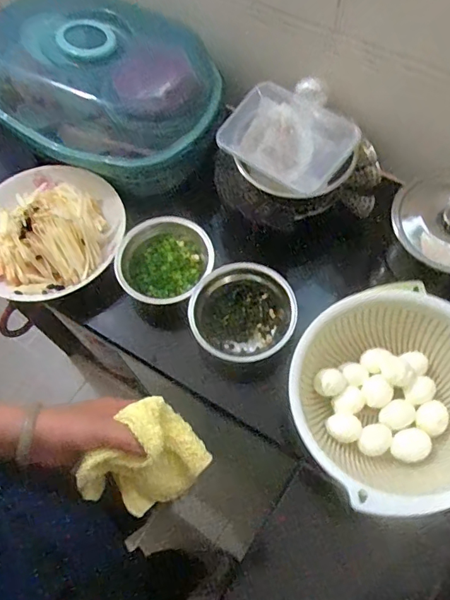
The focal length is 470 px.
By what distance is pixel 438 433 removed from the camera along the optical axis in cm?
52.2

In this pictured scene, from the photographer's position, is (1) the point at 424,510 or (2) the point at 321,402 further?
(2) the point at 321,402

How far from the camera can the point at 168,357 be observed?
0.673 m

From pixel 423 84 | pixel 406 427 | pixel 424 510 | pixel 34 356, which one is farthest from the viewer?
pixel 34 356

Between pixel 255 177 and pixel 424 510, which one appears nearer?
pixel 424 510

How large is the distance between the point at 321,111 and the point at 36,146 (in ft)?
1.380

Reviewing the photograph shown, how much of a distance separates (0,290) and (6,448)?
305mm

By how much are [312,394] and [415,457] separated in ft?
0.448

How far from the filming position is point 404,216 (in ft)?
2.075

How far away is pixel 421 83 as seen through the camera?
620 mm

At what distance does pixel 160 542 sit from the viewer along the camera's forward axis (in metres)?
0.533

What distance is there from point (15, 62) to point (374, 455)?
0.724 m

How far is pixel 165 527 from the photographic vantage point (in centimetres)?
53.9

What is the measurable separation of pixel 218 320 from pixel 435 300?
269mm

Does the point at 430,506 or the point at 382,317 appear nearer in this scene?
the point at 430,506

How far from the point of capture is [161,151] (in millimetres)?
670

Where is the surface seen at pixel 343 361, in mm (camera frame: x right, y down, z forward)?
(148, 78, 574)

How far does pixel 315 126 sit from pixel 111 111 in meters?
0.282

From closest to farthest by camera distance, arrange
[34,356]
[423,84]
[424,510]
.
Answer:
[424,510]
[423,84]
[34,356]

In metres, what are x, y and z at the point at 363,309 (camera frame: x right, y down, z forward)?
(0.166, 0.013, 0.555)

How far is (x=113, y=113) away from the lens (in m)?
0.671

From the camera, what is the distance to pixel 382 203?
697 mm

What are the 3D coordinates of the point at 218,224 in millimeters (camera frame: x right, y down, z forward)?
(-9, -109, 696)
